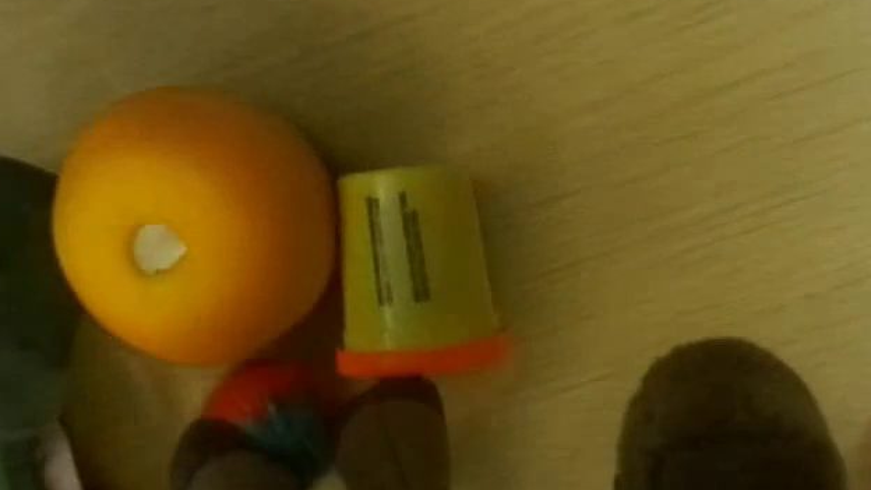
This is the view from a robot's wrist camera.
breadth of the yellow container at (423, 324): 40 millimetres.
